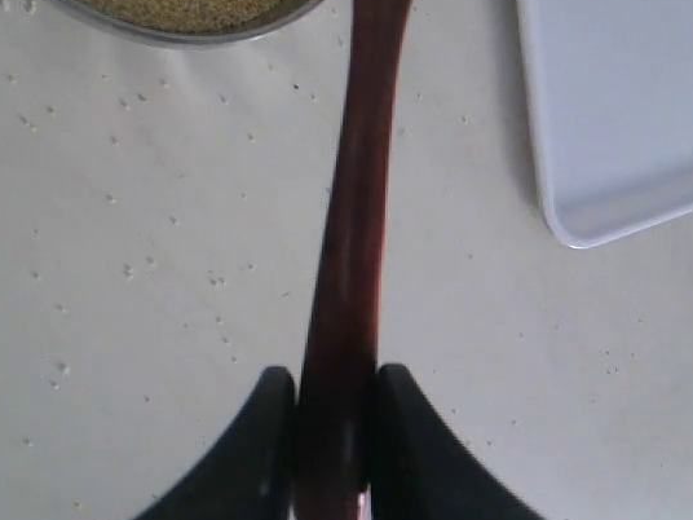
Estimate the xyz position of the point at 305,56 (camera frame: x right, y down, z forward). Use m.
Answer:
(-0.018, -0.088, 0.274)

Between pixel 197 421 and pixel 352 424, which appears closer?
pixel 352 424

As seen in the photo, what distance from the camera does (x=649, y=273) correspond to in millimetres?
394

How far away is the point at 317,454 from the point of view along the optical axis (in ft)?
0.358

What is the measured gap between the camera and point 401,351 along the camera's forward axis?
1.064 feet

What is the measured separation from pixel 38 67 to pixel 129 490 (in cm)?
17.5

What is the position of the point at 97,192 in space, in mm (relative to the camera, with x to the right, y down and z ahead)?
(-97, -26, 247)

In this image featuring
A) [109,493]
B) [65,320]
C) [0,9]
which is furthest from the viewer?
[109,493]

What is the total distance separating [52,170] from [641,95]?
30.8 centimetres

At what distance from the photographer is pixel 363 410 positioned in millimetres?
110

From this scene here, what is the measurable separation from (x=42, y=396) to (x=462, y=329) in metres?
0.201

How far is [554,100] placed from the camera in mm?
334

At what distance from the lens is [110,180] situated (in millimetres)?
248

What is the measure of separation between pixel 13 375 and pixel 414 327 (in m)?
0.181

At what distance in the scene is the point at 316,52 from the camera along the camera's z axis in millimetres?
276

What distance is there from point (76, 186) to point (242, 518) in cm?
20.4

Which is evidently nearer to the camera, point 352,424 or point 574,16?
point 352,424

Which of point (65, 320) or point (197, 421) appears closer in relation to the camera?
point (65, 320)

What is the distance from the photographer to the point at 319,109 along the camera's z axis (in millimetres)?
282

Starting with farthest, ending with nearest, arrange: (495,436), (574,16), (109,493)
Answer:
(495,436)
(574,16)
(109,493)

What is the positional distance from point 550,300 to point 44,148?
0.268 meters

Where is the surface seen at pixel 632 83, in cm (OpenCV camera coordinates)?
(15.9, -9.8, 35.7)

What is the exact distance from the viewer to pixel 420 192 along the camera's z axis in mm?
312
